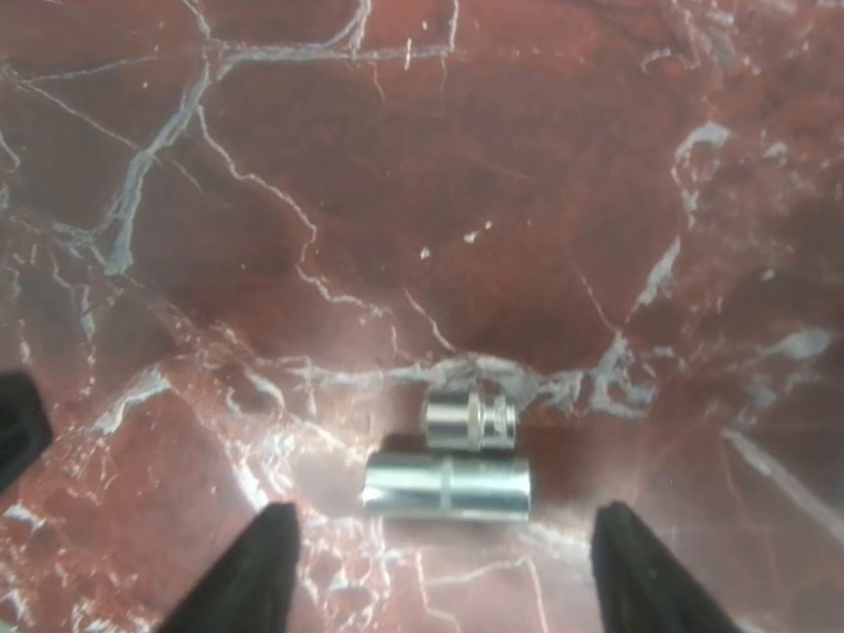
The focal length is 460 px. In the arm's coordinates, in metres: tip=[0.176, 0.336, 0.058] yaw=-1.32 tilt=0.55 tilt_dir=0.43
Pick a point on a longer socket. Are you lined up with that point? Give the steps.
Longer socket: pixel (447, 487)
Spot straight below the gripper: (458, 464)
Gap right in the image ~ -0.004 m
Gap up in the image ~ -0.006 m
Image right, in the arm's axes = (cos(yaw), sin(yaw)) = (cos(-1.32), sin(-1.32)) = (0.248, -0.969)
Image up, in the arm's axes = (-sin(yaw), cos(yaw)) = (0.969, 0.248)
Move = gap right * image right + gap up * image up = -0.004 * (0.248, -0.969) + (-0.006) * (0.969, 0.248) = (-0.007, 0.002) m
Target = tip + move = (0.176, 0.336) + (-0.007, 0.002) = (0.169, 0.338) m
Length of the move = sqrt((-0.007)**2 + 0.002**2) = 0.007 m
Lined up (within 0.02 m)? 0.007 < 0.02, so yes
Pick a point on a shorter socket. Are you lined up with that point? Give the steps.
Shorter socket: pixel (472, 420)
Spot straight below the gripper: (458, 464)
Gap right in the image ~ 0.004 m
Gap up in the image ~ 0.011 m
Image right, in the arm's axes = (cos(yaw), sin(yaw)) = (cos(-1.32), sin(-1.32)) = (0.248, -0.969)
Image up, in the arm's axes = (-sin(yaw), cos(yaw)) = (0.969, 0.248)
Move = gap right * image right + gap up * image up = 0.004 * (0.248, -0.969) + 0.011 * (0.969, 0.248) = (0.012, -0.001) m
Target = tip + move = (0.176, 0.336) + (0.012, -0.001) = (0.188, 0.335) m
Length of the move = sqrt(0.012**2 + (-0.001)**2) = 0.012 m
Lined up (within 0.02 m)? 0.012 < 0.02, so yes
